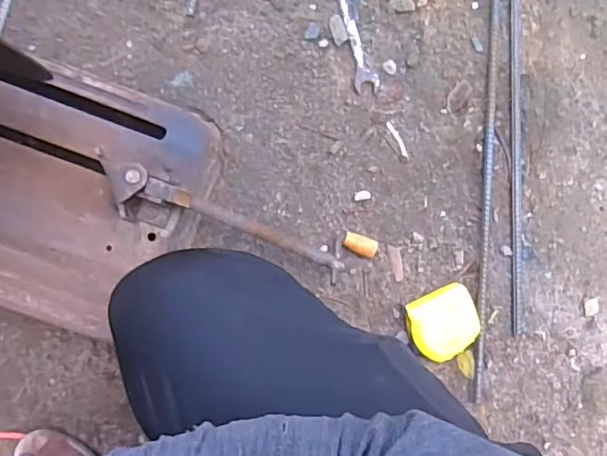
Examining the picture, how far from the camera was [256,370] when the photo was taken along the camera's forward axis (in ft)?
1.47

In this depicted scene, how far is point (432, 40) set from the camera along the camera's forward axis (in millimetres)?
752

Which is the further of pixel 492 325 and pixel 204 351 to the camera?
pixel 492 325

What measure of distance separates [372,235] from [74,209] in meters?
0.35

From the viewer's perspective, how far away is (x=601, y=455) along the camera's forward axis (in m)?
0.73

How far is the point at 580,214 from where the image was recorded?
29.34 inches

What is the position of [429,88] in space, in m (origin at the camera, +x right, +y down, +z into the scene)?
(0.165, -0.180, 0.747)

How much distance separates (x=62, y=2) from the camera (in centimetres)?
76.9

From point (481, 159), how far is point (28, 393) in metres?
0.64

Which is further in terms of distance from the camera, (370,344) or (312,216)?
(312,216)

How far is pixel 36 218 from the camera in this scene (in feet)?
2.23

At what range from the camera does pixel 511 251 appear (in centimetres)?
73.8

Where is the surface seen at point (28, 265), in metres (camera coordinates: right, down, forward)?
(-0.302, 0.042, 0.676)

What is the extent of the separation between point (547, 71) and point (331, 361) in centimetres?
53.2

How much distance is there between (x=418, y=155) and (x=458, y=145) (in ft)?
0.18

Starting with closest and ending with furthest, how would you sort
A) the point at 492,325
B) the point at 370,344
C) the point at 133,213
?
the point at 370,344
the point at 133,213
the point at 492,325

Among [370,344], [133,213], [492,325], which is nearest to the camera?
[370,344]

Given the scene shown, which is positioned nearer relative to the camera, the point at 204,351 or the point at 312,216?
the point at 204,351

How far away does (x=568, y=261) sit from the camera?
2.433 feet

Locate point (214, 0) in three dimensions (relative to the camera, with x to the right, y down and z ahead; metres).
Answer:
(-0.110, -0.286, 0.756)

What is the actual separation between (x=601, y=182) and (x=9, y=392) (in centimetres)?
79.9

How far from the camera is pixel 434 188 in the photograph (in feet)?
2.43

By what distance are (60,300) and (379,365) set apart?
0.40 meters
